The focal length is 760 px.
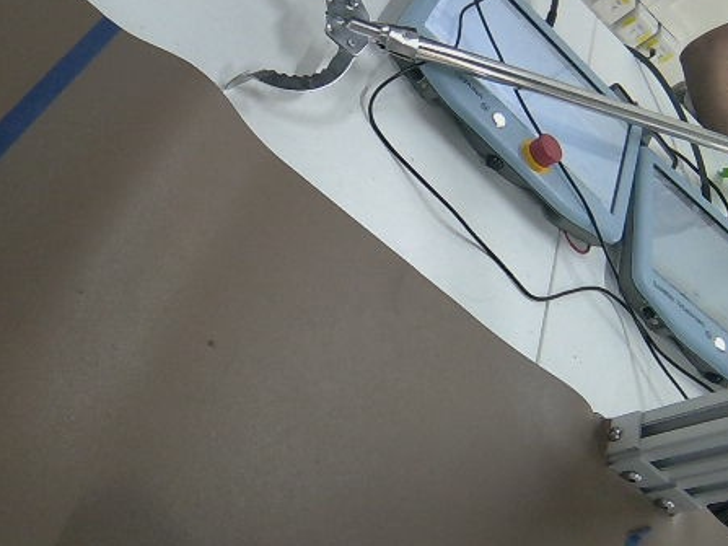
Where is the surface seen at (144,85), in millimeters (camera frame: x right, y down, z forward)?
(-105, -90, 355)

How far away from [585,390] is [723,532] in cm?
17.6

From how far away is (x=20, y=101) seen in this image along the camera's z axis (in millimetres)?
311

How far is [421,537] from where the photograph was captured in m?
0.36

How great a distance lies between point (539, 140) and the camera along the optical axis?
0.69 m

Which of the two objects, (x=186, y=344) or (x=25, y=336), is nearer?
(x=25, y=336)

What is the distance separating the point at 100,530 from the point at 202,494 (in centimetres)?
4.3

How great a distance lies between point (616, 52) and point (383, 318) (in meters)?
0.76

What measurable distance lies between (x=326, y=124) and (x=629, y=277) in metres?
0.35

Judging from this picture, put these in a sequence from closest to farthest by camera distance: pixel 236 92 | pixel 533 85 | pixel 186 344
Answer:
1. pixel 186 344
2. pixel 236 92
3. pixel 533 85

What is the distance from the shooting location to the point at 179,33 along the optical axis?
53.5 centimetres

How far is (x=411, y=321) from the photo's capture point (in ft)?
1.34

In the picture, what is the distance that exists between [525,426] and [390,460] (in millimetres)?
104

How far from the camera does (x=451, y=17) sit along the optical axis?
717 mm

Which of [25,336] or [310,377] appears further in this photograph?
[310,377]

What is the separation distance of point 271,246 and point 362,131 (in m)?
0.28

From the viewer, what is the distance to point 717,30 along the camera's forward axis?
1.53 metres

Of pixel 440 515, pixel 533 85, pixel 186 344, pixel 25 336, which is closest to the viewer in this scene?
pixel 25 336

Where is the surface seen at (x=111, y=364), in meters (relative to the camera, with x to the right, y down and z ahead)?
(-0.099, 0.036, 0.292)

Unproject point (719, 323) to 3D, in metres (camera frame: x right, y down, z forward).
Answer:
(0.365, 0.052, 0.809)

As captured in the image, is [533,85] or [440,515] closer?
[440,515]

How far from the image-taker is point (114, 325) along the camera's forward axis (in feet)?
0.98

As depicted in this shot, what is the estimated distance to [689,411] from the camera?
434mm
